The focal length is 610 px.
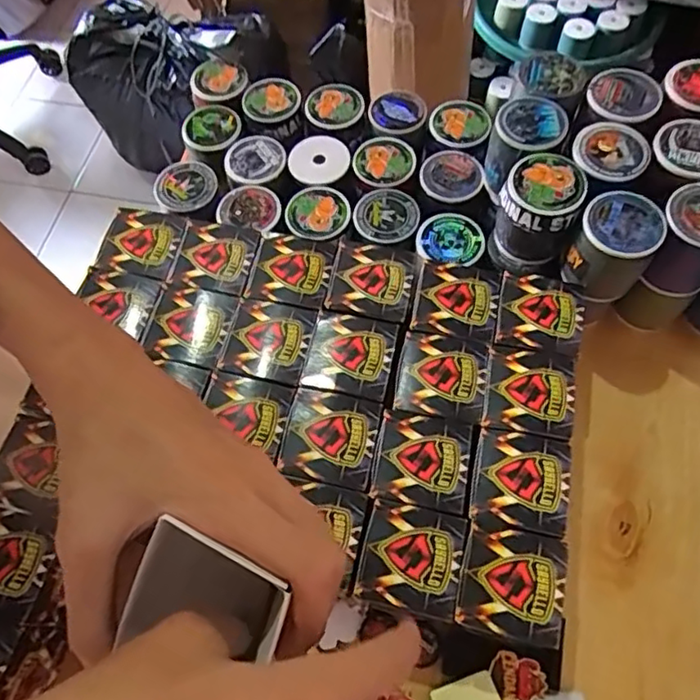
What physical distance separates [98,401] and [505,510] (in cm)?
25.0

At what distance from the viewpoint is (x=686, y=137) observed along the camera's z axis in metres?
0.444

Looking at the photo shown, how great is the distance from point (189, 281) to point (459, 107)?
291 mm

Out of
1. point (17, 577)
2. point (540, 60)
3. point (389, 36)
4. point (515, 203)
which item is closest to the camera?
point (17, 577)

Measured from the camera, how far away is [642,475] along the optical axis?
46.4 centimetres

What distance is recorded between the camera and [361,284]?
45.4 centimetres

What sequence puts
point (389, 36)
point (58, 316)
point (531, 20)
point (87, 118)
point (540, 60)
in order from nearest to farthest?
1. point (58, 316)
2. point (540, 60)
3. point (389, 36)
4. point (531, 20)
5. point (87, 118)

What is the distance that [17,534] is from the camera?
386mm

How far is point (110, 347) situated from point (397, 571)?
8.39 inches

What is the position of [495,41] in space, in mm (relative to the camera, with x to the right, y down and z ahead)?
(293, -619, 1214)

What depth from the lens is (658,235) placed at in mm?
409

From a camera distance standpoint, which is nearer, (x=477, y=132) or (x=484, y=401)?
(x=484, y=401)

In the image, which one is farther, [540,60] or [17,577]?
[540,60]

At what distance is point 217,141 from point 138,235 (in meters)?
0.131

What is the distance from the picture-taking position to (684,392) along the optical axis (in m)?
0.490

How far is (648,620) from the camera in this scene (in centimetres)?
42.3

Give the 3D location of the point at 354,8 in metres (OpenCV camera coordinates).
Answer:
(0.012, -0.903, 1.602)

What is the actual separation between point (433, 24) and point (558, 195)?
574 millimetres

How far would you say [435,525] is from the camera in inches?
14.90

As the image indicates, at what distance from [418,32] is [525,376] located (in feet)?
2.223

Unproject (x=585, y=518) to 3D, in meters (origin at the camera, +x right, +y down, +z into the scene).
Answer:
(0.179, 0.128, 0.460)

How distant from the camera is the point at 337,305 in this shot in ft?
1.474

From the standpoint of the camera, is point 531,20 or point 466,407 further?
point 531,20
